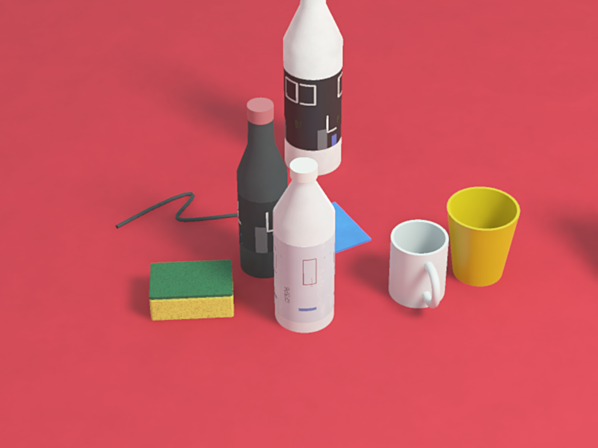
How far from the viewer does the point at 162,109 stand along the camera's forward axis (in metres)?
1.974

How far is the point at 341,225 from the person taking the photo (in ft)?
5.749

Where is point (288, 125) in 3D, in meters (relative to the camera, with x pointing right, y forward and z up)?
(-0.014, 1.816, 0.130)

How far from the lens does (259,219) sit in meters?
1.618

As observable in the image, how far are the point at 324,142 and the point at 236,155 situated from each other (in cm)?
13.8

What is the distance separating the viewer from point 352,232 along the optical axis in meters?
1.740

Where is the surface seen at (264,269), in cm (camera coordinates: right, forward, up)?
(-4.1, 166.5, -5.6)

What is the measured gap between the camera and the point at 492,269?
1.641 metres

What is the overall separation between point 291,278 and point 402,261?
5.41 inches

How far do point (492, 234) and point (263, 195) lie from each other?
270mm

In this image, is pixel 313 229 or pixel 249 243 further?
pixel 249 243

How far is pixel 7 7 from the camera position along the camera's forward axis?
7.270 ft

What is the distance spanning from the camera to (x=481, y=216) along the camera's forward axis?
1675 mm

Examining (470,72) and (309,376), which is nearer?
(309,376)

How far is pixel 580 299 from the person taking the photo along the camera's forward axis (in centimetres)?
163.9

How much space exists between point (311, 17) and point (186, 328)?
423 millimetres

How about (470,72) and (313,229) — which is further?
(470,72)
